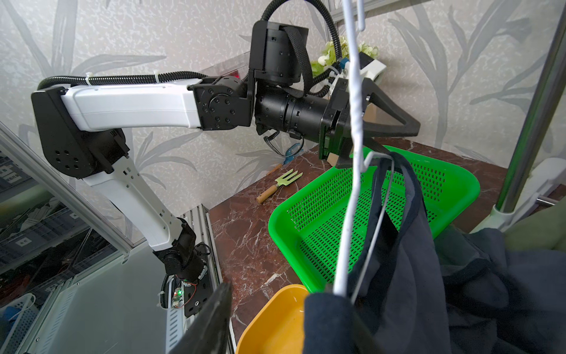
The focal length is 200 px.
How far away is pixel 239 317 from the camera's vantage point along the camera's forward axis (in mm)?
419

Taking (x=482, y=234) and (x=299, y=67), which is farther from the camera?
(x=482, y=234)

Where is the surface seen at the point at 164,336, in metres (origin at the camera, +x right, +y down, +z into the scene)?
(-0.249, 0.327, 0.440)

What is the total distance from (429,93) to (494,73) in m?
0.141

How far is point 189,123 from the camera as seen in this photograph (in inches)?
10.82

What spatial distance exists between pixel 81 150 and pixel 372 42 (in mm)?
784

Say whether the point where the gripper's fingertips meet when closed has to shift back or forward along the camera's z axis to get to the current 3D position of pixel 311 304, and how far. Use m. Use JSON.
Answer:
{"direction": "back", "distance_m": 0.027}

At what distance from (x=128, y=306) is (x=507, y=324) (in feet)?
2.517

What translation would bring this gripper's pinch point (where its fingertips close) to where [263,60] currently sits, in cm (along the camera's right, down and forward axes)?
(-1.6, -18.8, 15.3)

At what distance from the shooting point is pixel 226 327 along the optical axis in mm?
79

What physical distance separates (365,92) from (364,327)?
21.9cm

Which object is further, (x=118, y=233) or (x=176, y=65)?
(x=118, y=233)

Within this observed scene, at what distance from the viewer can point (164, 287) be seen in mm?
534

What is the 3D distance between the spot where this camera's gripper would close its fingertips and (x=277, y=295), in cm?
29.9

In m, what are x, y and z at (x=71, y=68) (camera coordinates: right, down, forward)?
(-0.542, -0.272, 0.525)

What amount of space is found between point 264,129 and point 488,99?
1.786 ft

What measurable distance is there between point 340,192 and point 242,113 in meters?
0.374

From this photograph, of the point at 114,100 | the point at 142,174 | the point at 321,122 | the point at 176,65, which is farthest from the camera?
the point at 142,174

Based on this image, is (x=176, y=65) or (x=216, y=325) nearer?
(x=216, y=325)

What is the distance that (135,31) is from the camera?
21.47 inches

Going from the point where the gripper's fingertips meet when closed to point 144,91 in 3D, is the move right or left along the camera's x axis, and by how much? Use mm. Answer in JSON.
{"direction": "left", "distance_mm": 171}

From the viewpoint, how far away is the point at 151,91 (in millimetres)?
255

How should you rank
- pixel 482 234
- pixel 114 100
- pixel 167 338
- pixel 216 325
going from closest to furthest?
1. pixel 216 325
2. pixel 114 100
3. pixel 482 234
4. pixel 167 338

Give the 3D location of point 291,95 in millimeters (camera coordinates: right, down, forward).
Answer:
(21, -106, 273)

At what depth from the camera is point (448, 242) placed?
32.6 centimetres

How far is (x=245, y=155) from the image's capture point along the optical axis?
0.811m

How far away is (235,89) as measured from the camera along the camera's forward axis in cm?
25.7
